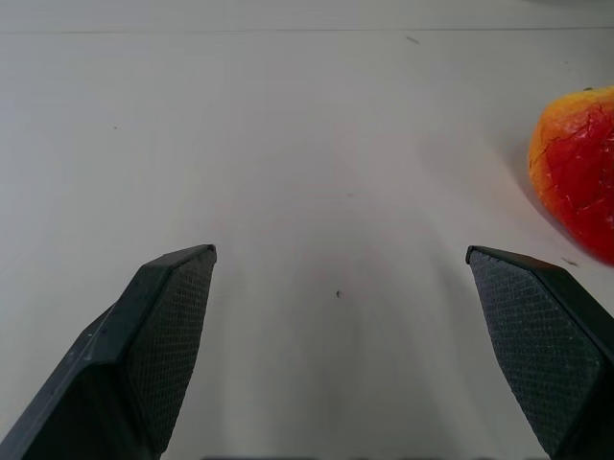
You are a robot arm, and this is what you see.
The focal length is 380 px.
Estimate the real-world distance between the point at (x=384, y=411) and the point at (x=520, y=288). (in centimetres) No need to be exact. In the real scene, the point at (x=384, y=411) and the point at (x=520, y=288) are separated by 5 cm, point to point.
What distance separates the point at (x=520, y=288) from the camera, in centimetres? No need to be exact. The depth of the point at (x=520, y=288) is 8 cm.
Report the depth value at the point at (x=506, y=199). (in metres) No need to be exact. The distance between the lens and the point at (x=506, y=199) is 0.16 m.
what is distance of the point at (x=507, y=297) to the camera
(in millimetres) Along the camera's viewing axis, the point at (x=507, y=297) is 83 mm out.
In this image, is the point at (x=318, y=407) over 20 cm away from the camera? no
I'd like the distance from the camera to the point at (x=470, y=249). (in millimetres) Relative to the camera, the point at (x=470, y=249) sits at a depth of 101 mm.
